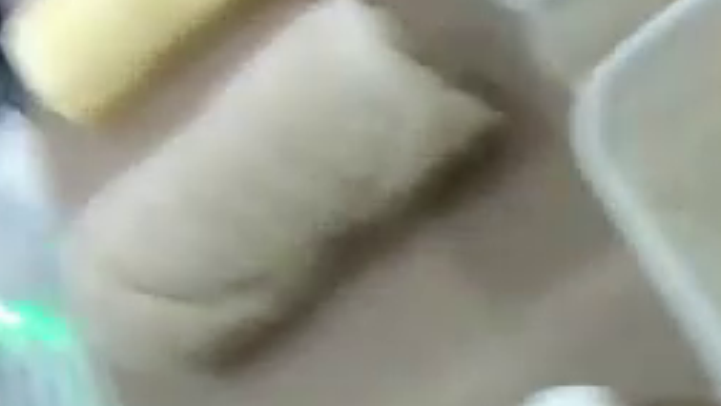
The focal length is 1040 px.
[INFO] the beige towel at (198, 247) - width: 9.3 cm.
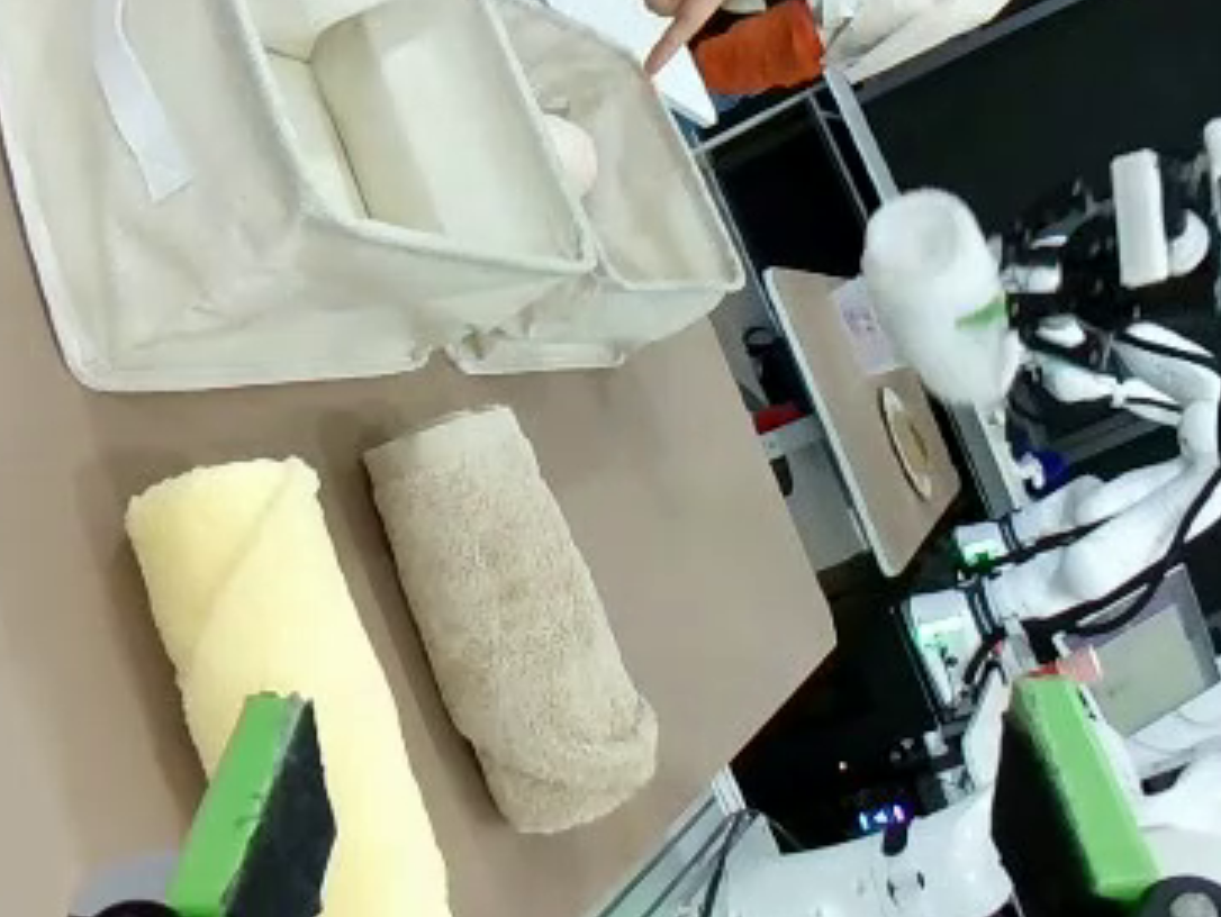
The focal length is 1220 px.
[INFO] the beige terry-cloth towel at (541, 696) - width: 8.8 cm.
